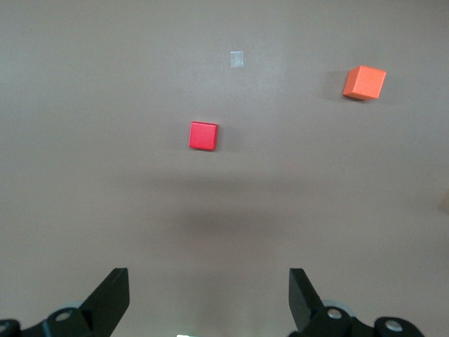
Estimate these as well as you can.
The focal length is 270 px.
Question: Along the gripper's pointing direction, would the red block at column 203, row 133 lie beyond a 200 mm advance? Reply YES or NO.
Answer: YES

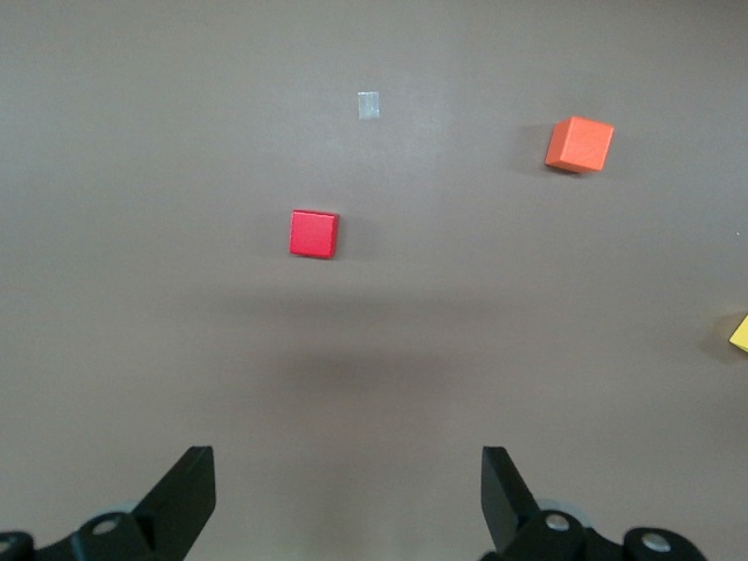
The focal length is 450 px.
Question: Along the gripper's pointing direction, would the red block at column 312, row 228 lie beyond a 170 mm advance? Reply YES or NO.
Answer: YES

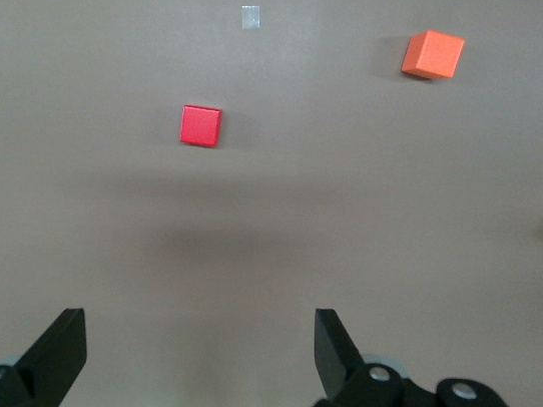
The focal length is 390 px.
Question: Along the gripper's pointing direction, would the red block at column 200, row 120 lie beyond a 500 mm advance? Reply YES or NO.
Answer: NO

